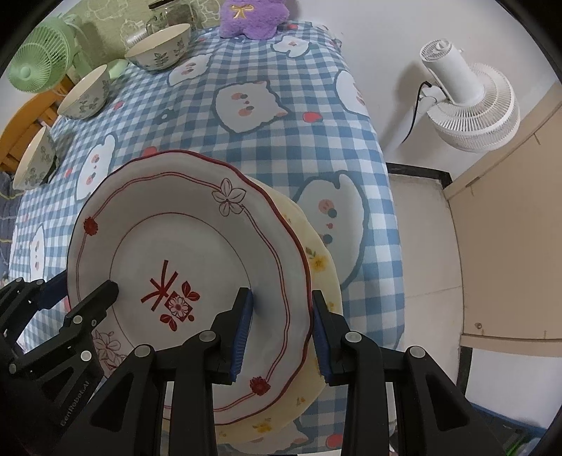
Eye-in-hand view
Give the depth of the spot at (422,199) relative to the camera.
About 958 mm.

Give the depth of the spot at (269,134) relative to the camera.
About 203 mm.

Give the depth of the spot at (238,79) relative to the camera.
About 232 mm.

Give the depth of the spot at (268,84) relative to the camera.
About 228 mm.

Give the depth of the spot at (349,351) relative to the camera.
About 71 mm.

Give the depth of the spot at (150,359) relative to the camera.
About 61 mm.

